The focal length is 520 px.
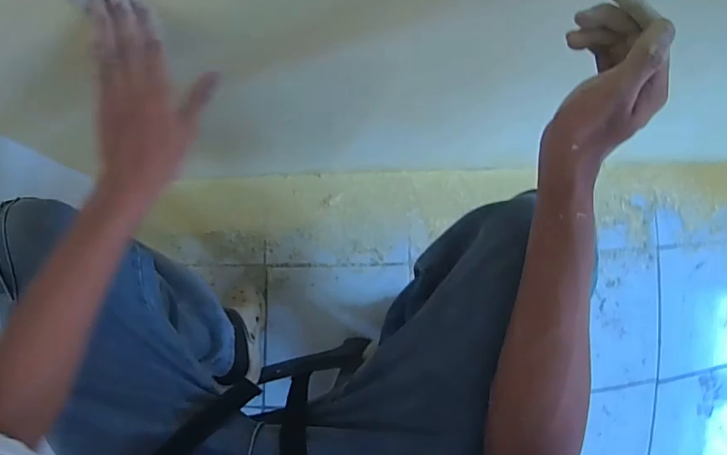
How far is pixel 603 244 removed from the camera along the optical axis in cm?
104.6

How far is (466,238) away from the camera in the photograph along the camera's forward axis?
1.575ft

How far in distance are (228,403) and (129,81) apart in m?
0.318

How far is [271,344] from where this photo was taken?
3.486 feet

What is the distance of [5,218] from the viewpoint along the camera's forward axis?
0.449 metres

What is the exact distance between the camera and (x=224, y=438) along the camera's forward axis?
1.440 feet

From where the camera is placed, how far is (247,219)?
3.486 feet

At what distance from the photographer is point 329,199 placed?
3.530 feet

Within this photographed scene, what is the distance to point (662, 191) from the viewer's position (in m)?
1.058

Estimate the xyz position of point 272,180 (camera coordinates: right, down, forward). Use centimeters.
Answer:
(-19.4, -10.1, 108.5)

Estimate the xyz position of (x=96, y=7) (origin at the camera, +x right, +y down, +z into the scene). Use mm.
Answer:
(-229, -197, 380)

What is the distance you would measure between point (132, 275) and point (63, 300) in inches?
6.13

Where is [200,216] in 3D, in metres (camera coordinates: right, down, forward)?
(-0.352, -0.022, 1.070)

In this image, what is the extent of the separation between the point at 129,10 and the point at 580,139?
0.381 metres

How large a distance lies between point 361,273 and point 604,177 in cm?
59.3

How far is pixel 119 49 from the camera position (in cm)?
40.4

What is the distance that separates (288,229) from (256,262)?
97 millimetres

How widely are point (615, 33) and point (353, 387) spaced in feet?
1.256
